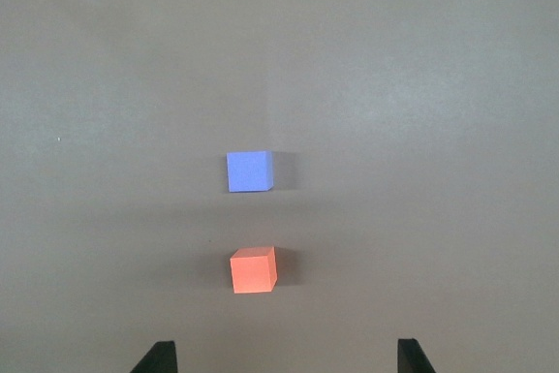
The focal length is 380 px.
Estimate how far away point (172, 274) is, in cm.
68.0
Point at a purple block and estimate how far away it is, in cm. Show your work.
Pixel: (248, 170)
Opposite edges: (228, 173), (272, 170)
Size in the image = √((272 - 228)² + (173 - 170)²) = 44 px
True size ≈ 6.9 cm
Depth = focal length × true size / size in the image = 380 × 6.9 / 44 = 59.6 cm
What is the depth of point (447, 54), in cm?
58.0
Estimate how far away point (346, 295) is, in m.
0.666
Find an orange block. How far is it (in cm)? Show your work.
Pixel: (254, 270)
Opposite edges: (252, 247), (255, 292)
Size in the image = √((255 - 252)² + (292 - 247)²) = 45 px
True size ≈ 7.7 cm
Depth = focal length × true size / size in the image = 380 × 7.7 / 45 = 65.0 cm
